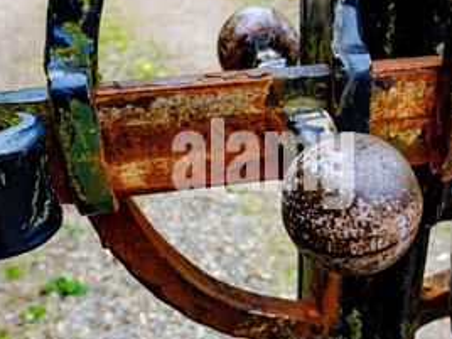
The estimated width of the rusted metal ball ornament near x=351, y=204 is 4 centimetres.
The range from the camera to the rusted metal ball ornament near x=351, y=204 is 30 centimetres.
